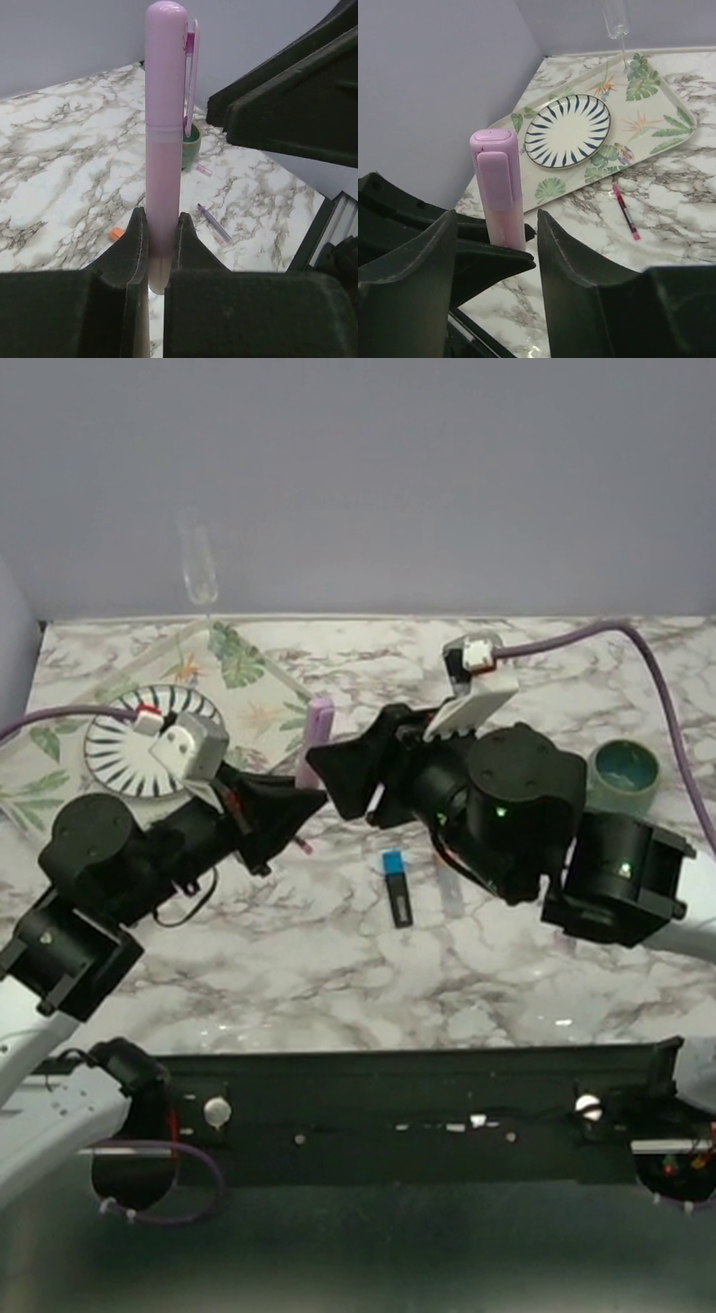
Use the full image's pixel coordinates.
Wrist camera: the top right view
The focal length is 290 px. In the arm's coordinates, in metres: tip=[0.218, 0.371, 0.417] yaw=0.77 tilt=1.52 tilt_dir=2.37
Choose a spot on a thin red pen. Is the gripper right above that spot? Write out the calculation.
Thin red pen: at (626, 210)
Where the gripper would land: (639, 332)
Gap right in the image ≈ 0.030 m (measured parallel to the ground, though from here the point appears left of the landing spot)
Gap up in the image ≈ 0.193 m
Image right, in the arm's axes = (cos(yaw), sin(yaw)) = (cos(0.77), sin(0.77)) = (0.718, 0.696)
Image up, in the arm's axes = (-sin(yaw), cos(yaw)) = (-0.696, 0.718)
Move = gap right × image right + gap up × image up = 0.030 × (0.718, 0.696) + 0.193 × (-0.696, 0.718) = (-0.113, 0.159) m
New position = tip + move = (0.218, 0.371) + (-0.113, 0.159) = (0.105, 0.530) m
Length of the move = √((-0.113)² + 0.159²) = 0.195 m
Lined up (within 0.02 m)? 0.195 ≥ 0.02, so no
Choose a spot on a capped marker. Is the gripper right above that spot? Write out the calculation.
Capped marker: at (499, 189)
Where the gripper would land: (639, 332)
Gap right in the image ≈ 0.003 m
Gap up in the image ≈ 0.016 m
Image right, in the arm's axes = (cos(yaw), sin(yaw)) = (cos(0.77), sin(0.77)) = (0.718, 0.696)
Image up, in the arm's axes = (-sin(yaw), cos(yaw)) = (-0.696, 0.718)
Move = gap right × image right + gap up × image up = 0.003 × (0.718, 0.696) + 0.016 × (-0.696, 0.718) = (-0.009, 0.014) m
New position = tip + move = (0.218, 0.371) + (-0.009, 0.014) = (0.209, 0.385) m
Length of the move = √((-0.009)² + 0.014²) = 0.017 m
Lined up (within 0.02 m)? 0.017 < 0.02, so yes
